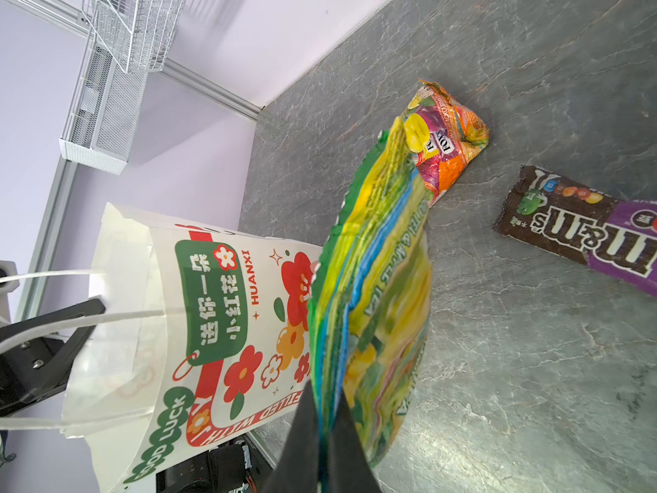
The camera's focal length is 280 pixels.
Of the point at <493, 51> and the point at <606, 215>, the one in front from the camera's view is the point at <606, 215>.
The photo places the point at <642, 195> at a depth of 19.5 centimeters.
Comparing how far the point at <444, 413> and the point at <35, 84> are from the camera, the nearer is the point at <444, 413>.
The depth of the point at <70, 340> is 26.8 centimeters.
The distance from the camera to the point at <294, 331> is 30.3 centimeters.
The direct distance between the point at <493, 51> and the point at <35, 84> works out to 83.4 centimeters.
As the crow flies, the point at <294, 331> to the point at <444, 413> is 16.2 centimeters.
